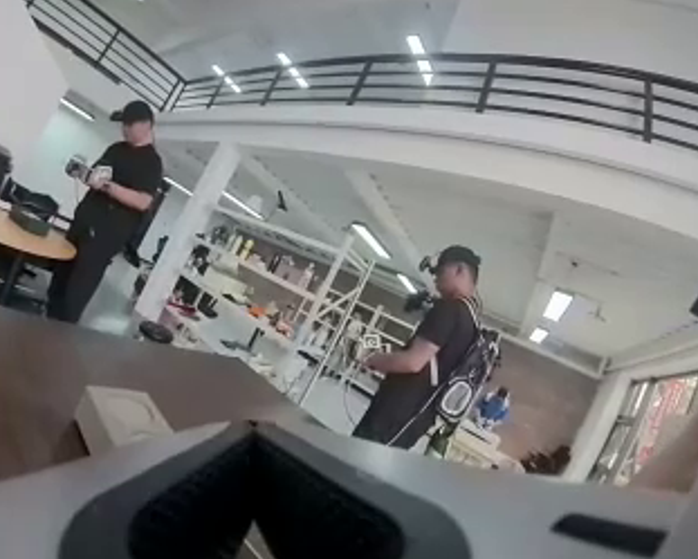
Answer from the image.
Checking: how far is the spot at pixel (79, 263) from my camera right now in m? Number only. 1.68
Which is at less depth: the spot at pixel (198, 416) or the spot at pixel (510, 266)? spot at pixel (198, 416)
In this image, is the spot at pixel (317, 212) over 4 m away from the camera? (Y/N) Y
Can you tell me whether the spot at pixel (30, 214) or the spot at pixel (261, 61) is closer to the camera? spot at pixel (30, 214)
